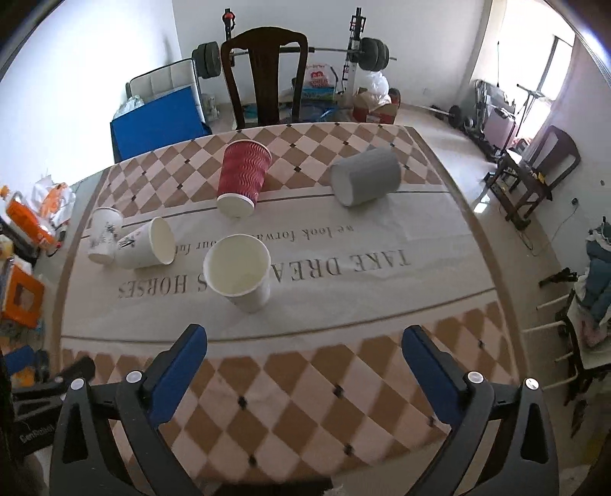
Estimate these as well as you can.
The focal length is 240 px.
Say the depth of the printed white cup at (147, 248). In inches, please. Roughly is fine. 11
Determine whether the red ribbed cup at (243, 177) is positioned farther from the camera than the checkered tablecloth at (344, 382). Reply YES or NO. YES
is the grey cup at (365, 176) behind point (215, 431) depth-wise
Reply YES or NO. YES
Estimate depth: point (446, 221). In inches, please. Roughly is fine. 15
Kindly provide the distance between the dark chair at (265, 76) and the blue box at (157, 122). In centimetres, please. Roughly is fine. 57
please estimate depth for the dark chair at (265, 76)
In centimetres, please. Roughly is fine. 88
